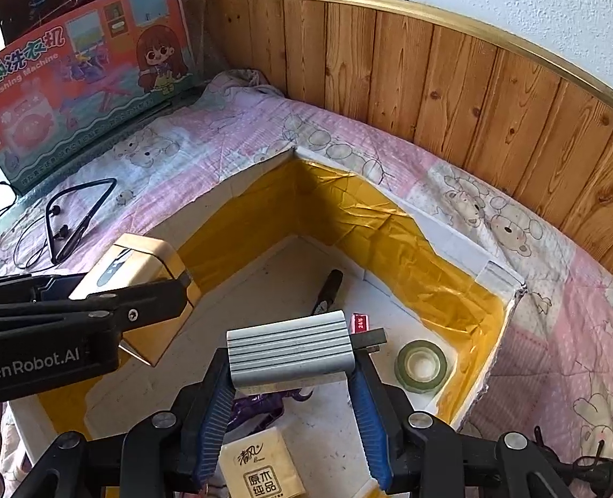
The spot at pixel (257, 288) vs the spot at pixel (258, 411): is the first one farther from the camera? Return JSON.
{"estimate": true}
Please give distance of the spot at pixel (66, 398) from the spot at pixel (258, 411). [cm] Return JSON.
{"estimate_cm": 18.0}
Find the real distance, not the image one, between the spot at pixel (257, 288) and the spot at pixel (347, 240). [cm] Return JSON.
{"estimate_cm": 10.1}
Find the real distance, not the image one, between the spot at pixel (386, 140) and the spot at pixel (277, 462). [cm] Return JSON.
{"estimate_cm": 51.5}
